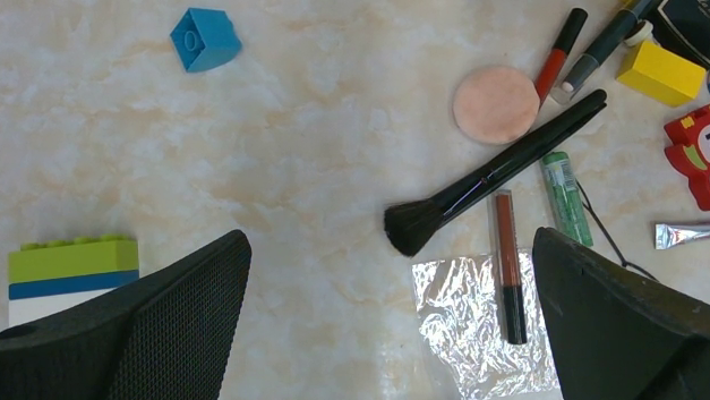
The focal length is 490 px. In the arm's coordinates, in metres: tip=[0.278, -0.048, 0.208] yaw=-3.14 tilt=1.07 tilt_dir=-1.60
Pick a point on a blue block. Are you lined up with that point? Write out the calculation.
Blue block: pixel (204, 37)
Spot straight below the gripper: (374, 262)
Error right in the image ≈ -0.114 m
Error up in the image ≈ 0.143 m
Image right, in the arm's axes = (cos(yaw), sin(yaw)) = (cos(-3.14), sin(-3.14)) = (-1.000, -0.002)
Image up, in the arm's axes = (-sin(yaw), cos(yaw)) = (0.002, -1.000)
Move = error right × image right + error up × image up = -0.114 × (-1.000, -0.002) + 0.143 × (0.002, -1.000) = (0.114, -0.143) m
Target = tip + move = (0.278, -0.048) + (0.114, -0.143) = (0.392, -0.191) m
Distance to move = √(0.114² + (-0.143)²) = 0.183 m
Lined up (within 0.02 m)? 0.183 ≥ 0.02, so no
